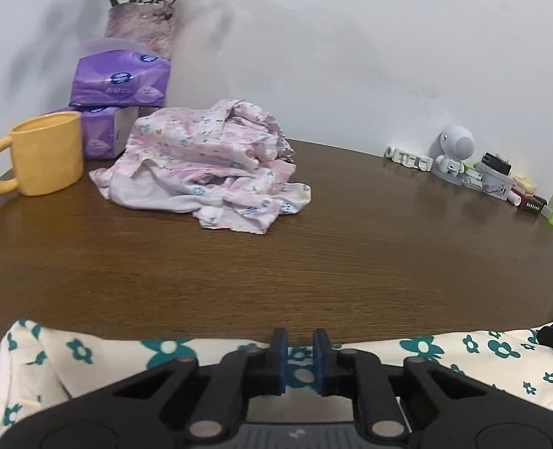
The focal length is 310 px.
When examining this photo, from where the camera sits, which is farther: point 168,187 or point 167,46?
point 167,46

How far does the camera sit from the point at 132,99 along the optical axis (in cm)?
35.9

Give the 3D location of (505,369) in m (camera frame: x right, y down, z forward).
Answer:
(0.158, 0.095, 0.153)

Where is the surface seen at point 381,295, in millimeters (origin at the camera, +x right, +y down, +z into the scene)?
(81, 54, 224)

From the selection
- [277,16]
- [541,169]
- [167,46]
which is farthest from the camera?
[541,169]

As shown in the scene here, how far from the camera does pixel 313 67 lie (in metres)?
0.566

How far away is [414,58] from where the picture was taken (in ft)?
1.833

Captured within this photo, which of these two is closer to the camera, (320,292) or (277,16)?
(320,292)

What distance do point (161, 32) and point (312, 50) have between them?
29.1 cm

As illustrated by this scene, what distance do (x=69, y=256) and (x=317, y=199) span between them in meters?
0.272

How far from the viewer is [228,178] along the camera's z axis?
305mm

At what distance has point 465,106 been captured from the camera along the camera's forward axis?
61.1 cm

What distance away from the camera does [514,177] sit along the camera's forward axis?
688 mm

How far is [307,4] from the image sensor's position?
49.7 cm

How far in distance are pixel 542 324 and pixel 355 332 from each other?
22.9 centimetres

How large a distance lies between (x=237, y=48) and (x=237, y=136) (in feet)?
1.008

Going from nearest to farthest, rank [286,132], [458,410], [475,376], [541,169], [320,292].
[458,410]
[475,376]
[320,292]
[286,132]
[541,169]

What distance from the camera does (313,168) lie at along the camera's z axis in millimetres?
466

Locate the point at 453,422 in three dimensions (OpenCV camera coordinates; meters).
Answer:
(0.039, 0.043, 0.050)

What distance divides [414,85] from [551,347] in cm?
59.1

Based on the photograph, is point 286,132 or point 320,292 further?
point 286,132

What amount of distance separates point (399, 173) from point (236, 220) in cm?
40.8

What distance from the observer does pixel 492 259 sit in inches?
12.78
